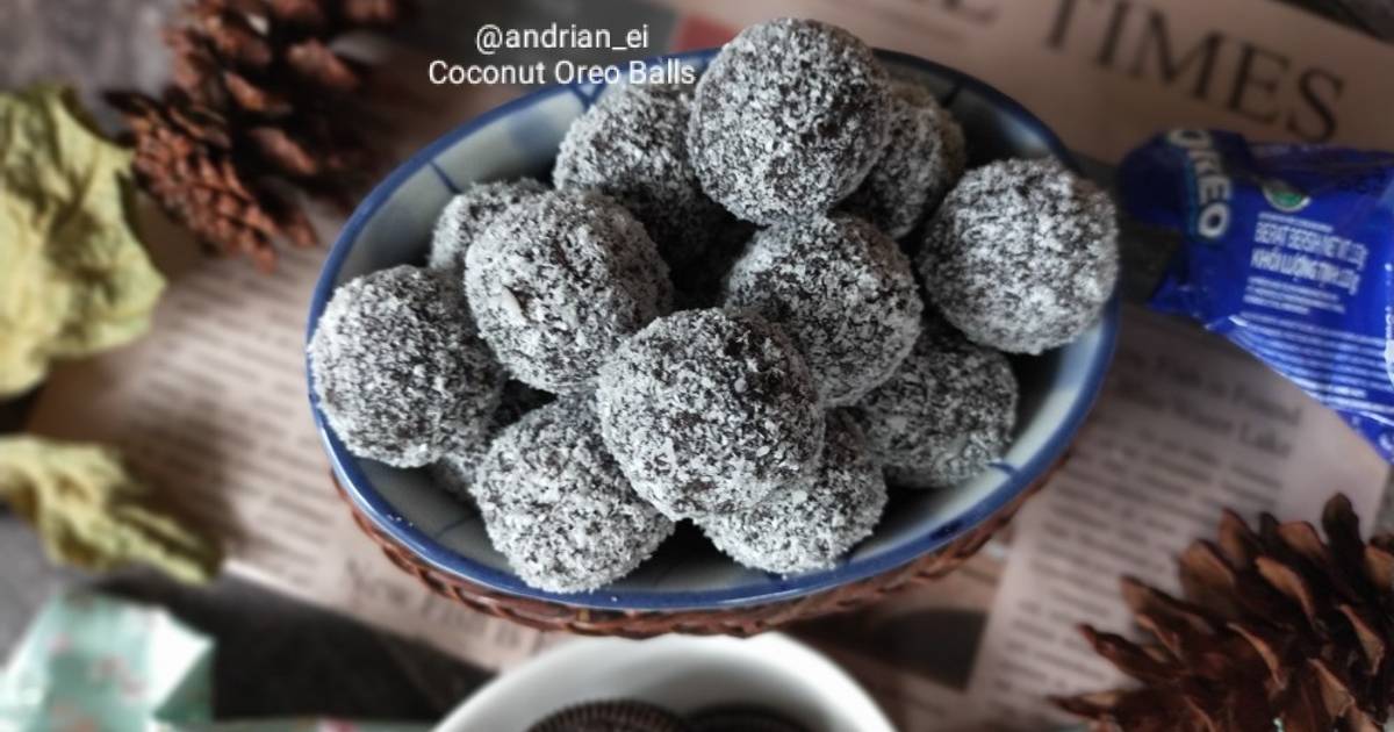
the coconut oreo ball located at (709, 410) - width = 3.5 centimeters
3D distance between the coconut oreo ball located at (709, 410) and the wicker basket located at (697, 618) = 5.6 centimeters
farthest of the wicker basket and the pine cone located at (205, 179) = the pine cone
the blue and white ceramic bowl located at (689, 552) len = 14.1 centimeters
